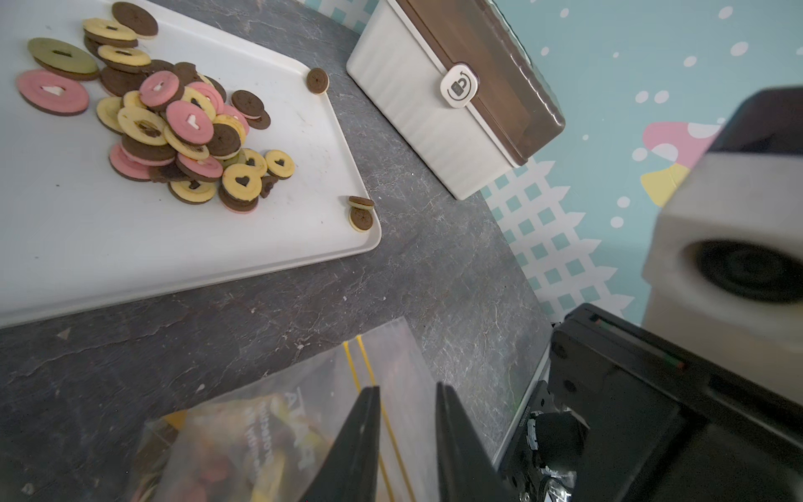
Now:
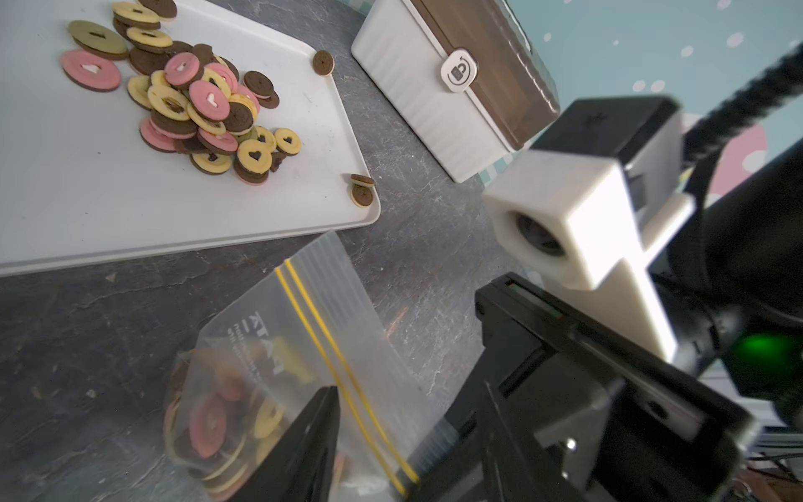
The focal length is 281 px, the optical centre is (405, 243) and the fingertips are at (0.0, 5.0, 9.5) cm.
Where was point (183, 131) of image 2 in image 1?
[160, 158]
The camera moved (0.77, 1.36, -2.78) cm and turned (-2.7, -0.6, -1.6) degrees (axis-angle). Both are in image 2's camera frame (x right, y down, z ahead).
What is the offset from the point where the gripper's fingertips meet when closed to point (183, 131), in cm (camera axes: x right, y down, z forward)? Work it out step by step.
Match in image 1: (160, 158)
Lens distortion: small
Corrected for the turn = (160, 158) rotated by (2.7, 0.6, 1.6) degrees = (164, 137)
Shift in x = 164 - 183 = -19 px
Pixels from centre = 164 - 405 = -241 px
Depth = (focal length · move right - pixels from centre · move ahead) / shift = (281 · 0.77 - (-241) · (-2.78)) / (-19) = (216.37 - 669.98) / (-19) = -453.61 / (-19) = 23.9 cm
Right of the camera ≈ -18.9 cm
Down from the camera ≈ -8.9 cm
Offset = (right, down, depth) - fingertips = (-18.9, -8.9, 23.9) - (0.0, 5.0, 9.5) = (-18.9, -13.9, 14.4) cm
Would closing now pinch that exact spot? no
